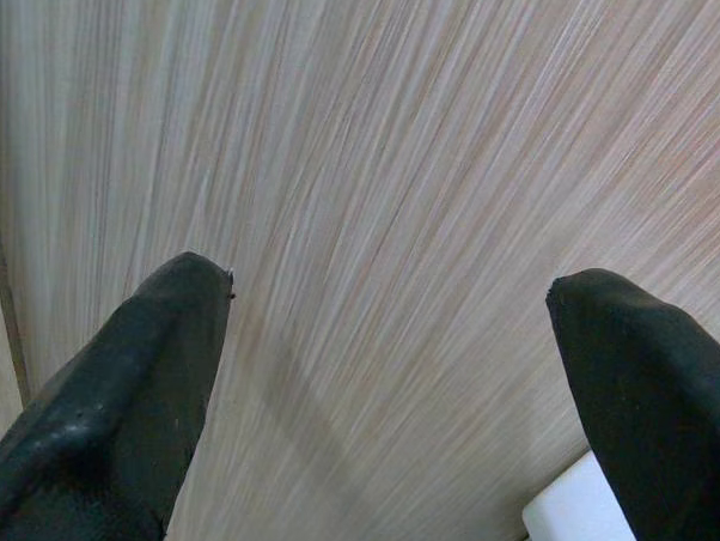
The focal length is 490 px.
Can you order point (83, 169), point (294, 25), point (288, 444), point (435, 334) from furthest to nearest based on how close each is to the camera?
1. point (288, 444)
2. point (435, 334)
3. point (83, 169)
4. point (294, 25)

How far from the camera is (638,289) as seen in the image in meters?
0.08

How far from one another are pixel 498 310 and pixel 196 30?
0.418 ft

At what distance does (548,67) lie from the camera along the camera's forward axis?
0.12 metres

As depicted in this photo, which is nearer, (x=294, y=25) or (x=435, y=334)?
(x=294, y=25)

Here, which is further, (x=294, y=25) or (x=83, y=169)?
(x=83, y=169)

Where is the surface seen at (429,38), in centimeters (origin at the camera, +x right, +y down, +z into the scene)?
(1.7, -5.8, 12.1)

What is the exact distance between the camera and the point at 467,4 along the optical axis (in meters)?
0.12

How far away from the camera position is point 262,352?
0.659ft

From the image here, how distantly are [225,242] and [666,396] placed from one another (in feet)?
0.43

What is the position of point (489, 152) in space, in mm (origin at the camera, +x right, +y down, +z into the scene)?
(37, -33, 138)

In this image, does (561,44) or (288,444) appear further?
(288,444)

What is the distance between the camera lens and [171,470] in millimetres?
70

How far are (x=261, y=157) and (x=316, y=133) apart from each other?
0.72 inches

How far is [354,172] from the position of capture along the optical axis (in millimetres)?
144

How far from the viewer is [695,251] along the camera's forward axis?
0.15m

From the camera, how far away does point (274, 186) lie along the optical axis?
0.484 ft

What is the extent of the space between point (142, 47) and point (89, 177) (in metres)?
0.05

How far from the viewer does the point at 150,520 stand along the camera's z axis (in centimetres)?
6.6

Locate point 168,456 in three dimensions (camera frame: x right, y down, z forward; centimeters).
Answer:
(-2.7, 2.6, 6.8)

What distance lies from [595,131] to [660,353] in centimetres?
8.5

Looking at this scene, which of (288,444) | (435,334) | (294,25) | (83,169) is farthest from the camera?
(288,444)

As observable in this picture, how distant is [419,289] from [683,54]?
0.10 meters
